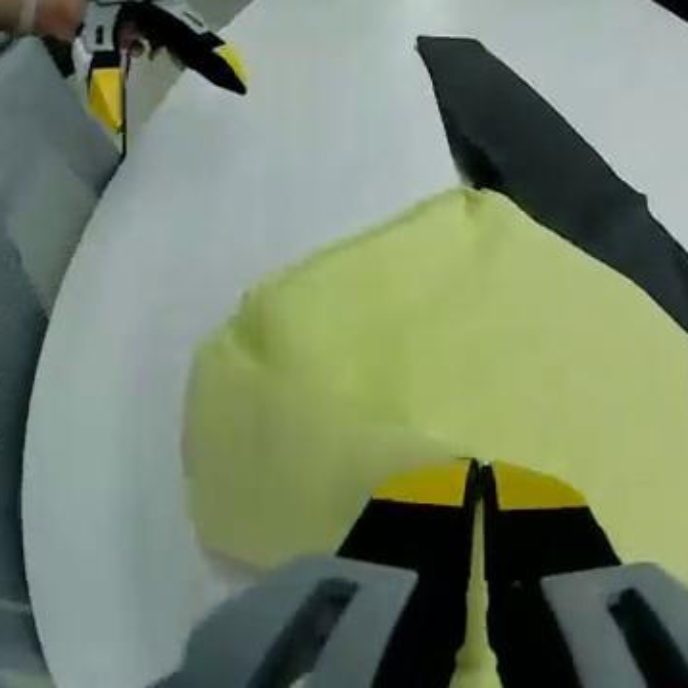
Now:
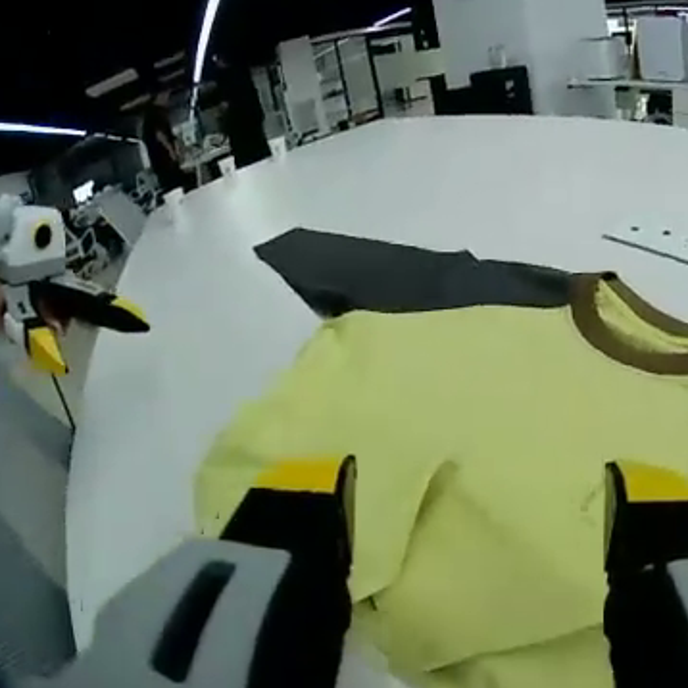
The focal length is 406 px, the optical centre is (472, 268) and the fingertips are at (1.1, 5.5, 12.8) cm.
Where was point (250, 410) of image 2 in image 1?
[336, 254]
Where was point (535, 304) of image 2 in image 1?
[678, 320]
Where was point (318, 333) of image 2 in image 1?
[448, 194]
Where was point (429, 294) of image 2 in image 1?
[586, 229]
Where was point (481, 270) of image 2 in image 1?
[649, 233]
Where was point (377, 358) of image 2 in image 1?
[499, 266]
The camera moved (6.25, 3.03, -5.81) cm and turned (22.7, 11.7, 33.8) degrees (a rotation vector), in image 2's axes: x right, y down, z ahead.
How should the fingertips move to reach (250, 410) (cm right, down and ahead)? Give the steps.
Same point in image 1: (336, 254)
Lens distortion: too large to triangulate
Estimated depth ≈ 22.0 cm
Right of the camera ≈ -14.1 cm
Down from the camera ≈ 9.1 cm
From the fingertips = (right, down, depth) − fingertips = (-14.1, 9.1, 22.0) − (1.1, 5.5, 12.8) = (-15.2, 3.6, 9.2) cm
Between the fingers? no
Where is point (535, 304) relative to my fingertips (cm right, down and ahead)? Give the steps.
Same point in image 1: (678, 320)
Lens distortion: too large to triangulate
Estimated depth ≈ 29.8 cm
Right of the camera = (x − centre x) × depth ÷ focal length = (535 − 472) × 29.8 ÷ 406 = 4.6 cm
Down from the camera = (y − centre y) × depth ÷ focal length = (304 − 268) × 29.8 ÷ 406 = 2.6 cm
From the fingertips = (right, down, depth) − fingertips = (4.6, 2.6, 29.8) − (1.1, 5.5, 12.8) = (3.5, -2.9, 17.0) cm
Between the fingers? no
